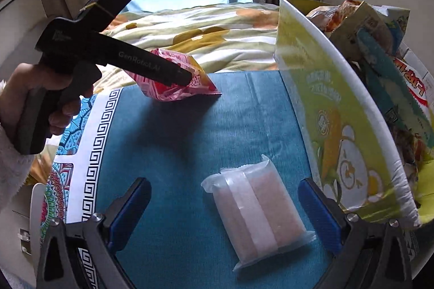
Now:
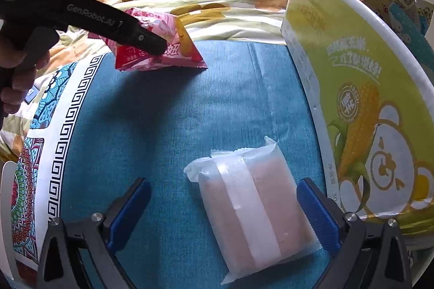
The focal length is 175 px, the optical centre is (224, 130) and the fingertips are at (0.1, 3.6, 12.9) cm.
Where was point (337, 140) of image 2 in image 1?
[318, 153]
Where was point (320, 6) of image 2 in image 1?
[300, 40]
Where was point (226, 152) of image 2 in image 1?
[232, 169]
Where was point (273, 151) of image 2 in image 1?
[267, 165]
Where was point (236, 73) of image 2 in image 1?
[237, 103]
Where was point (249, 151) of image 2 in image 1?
[249, 167]
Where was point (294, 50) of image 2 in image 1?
[285, 76]
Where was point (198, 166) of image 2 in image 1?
[211, 180]
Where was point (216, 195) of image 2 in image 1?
[225, 201]
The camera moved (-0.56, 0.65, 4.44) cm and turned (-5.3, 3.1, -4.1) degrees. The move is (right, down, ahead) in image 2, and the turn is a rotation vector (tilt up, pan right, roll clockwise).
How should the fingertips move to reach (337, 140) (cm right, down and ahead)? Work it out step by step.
Match in image 1: (318, 153)
Lens distortion: too large to triangulate
Estimated depth ≈ 11.9 cm
Right of the camera ≈ 9.1 cm
Down from the camera ≈ 0.8 cm
From the fingertips = (right, down, depth) − fingertips = (9.1, 0.8, 11.9) − (0.1, 3.6, 12.9) = (9.0, -2.8, -1.0) cm
If I closed now, would that point be between the fingertips? no
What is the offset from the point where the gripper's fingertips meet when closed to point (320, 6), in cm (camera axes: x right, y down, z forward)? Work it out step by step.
Match in image 1: (300, 40)
Lens distortion: too large to triangulate
Estimated depth ≈ 11.0 cm
Right of the camera ≈ 8.8 cm
Down from the camera ≈ -11.3 cm
From the fingertips = (right, down, depth) − fingertips = (8.8, -11.3, 11.0) − (0.1, 3.6, 12.9) = (8.7, -14.9, -1.9) cm
If I closed now, would that point be between the fingertips? no
